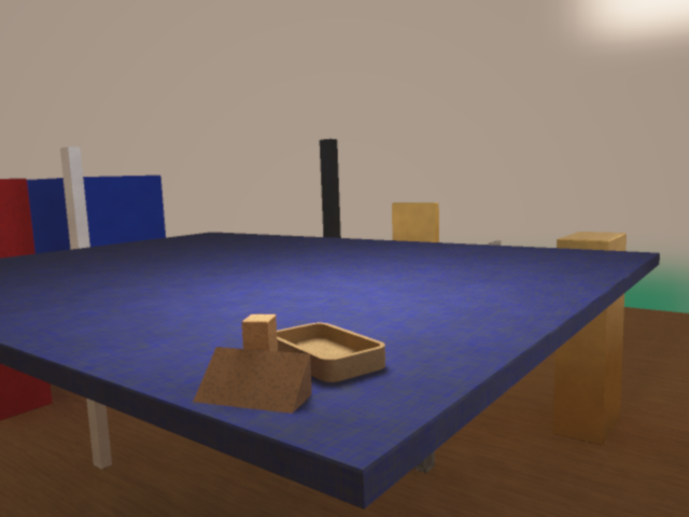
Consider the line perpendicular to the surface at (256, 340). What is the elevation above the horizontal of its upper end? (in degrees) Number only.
0
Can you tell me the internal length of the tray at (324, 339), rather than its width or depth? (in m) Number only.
0.127
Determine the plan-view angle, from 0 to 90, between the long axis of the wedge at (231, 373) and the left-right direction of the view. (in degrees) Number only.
20
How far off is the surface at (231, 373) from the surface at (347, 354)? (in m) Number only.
0.117
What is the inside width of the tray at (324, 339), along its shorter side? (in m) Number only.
0.071
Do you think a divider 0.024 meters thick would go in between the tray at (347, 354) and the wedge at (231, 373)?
yes
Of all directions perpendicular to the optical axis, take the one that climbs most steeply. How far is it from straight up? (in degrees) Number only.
8
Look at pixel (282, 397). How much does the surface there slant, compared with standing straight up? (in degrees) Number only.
49
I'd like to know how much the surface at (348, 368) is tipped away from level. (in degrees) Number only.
90
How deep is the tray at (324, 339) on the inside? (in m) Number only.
0.018
